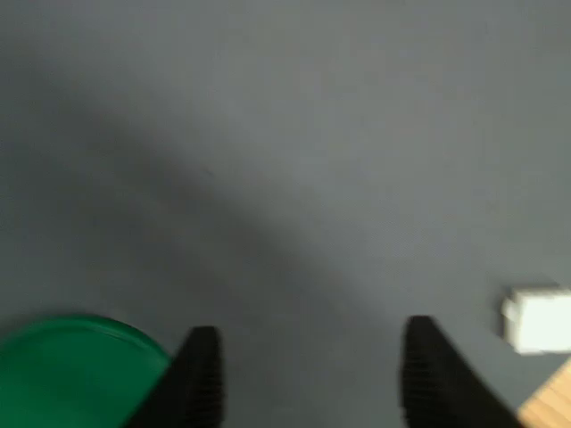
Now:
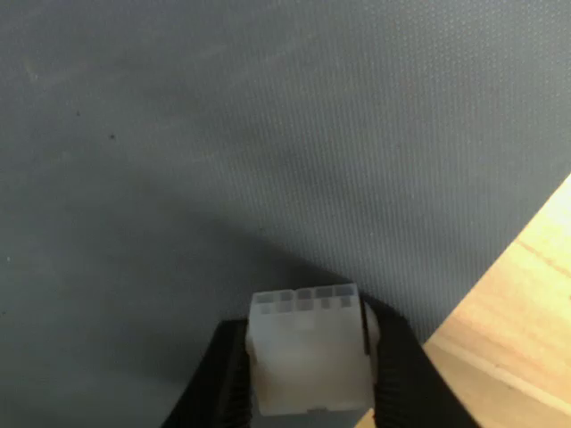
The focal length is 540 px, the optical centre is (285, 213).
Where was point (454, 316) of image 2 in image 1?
out of view
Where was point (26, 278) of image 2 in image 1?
[421, 275]
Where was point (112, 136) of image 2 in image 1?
[494, 207]
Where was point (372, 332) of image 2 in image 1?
out of view
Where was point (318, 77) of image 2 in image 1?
out of view
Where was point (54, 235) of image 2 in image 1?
[446, 253]
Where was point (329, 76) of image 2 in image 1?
out of view
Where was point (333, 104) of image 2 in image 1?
out of view
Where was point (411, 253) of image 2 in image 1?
out of view
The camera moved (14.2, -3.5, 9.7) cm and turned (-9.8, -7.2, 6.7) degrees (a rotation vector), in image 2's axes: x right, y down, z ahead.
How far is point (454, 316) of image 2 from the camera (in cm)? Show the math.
In image 1: out of view, so can't triangulate
Estimated depth ≈ 12.1 cm
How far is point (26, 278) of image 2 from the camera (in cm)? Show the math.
In image 1: (421, 275)
Lens distortion: small
Corrected for the turn = (421, 275) rotated by (9.8, 7.2, -6.7) degrees = (497, 162)
Shift in x = 497 - 26 = 471 px
Pixels from centre = 497 - 285 = 212 px
Depth = (focal length × move right - pixels from centre × move ahead) / shift = (540 × 14.2 - 212 × 9.7) / 471 = (7668 - 2056.4) / 471 = 5611.6 / 471 = 11.9 cm
